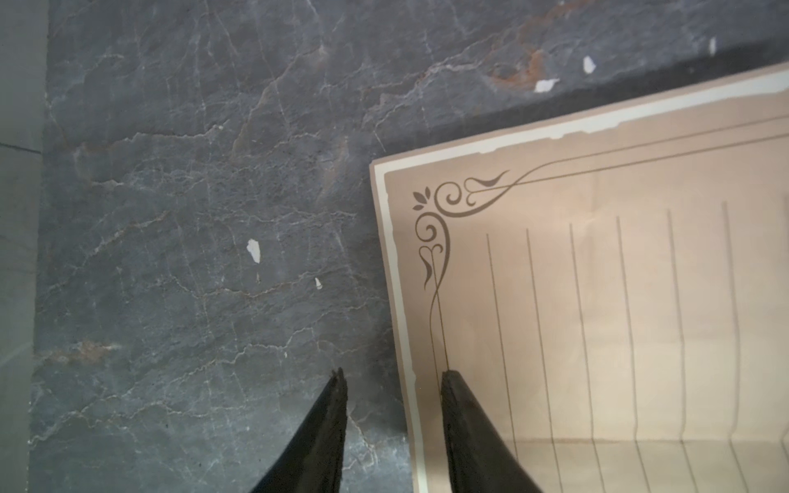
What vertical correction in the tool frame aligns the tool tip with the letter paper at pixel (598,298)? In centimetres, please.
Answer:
3.3 cm up
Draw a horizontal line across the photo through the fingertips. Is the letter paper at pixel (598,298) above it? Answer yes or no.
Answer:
yes
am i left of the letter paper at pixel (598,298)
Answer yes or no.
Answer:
yes
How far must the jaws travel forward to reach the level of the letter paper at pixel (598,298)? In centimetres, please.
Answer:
0.6 cm
